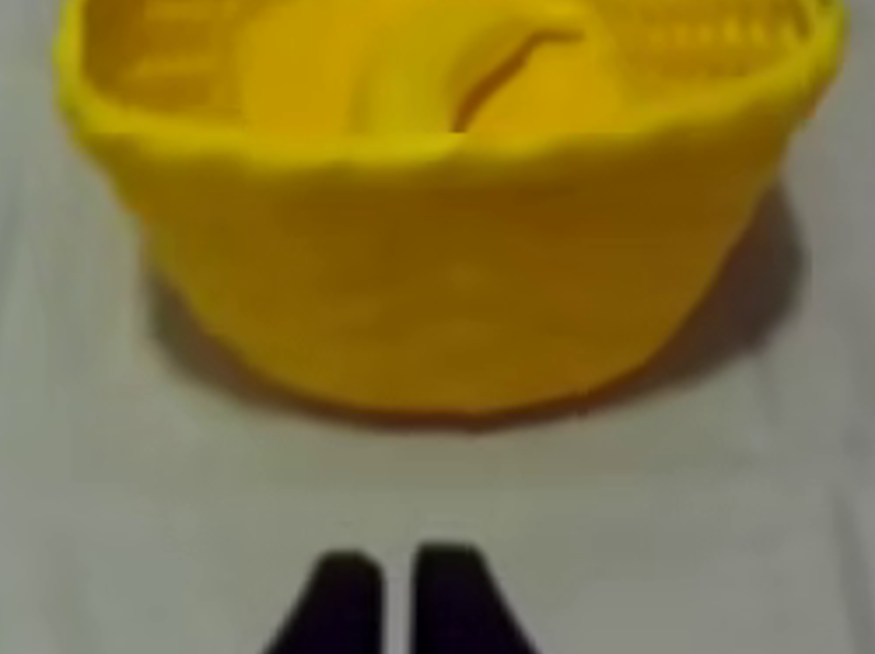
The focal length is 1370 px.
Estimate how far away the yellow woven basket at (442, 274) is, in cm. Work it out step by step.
Physical size ≈ 16.8 cm
Edges: (57, 59), (841, 59)
Size in the image = 841 - 57 = 784 px
Depth = focal length · physical size / size in the image = 1370 · 16.8 / 784 = 29.4 cm
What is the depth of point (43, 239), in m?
0.39
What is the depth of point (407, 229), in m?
0.28
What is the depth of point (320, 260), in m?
0.29
